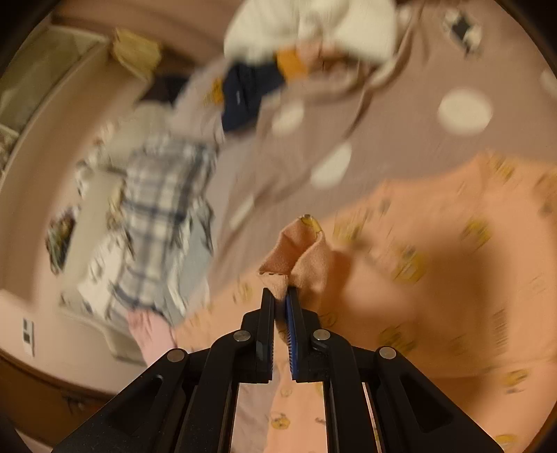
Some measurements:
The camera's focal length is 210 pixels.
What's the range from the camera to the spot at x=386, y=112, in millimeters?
205 mm
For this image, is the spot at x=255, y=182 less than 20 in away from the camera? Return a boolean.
true
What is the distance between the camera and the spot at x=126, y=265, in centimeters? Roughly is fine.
48 cm
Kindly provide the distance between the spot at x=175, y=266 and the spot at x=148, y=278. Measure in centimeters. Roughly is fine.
9 cm
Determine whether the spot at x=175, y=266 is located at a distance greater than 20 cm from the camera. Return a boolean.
true
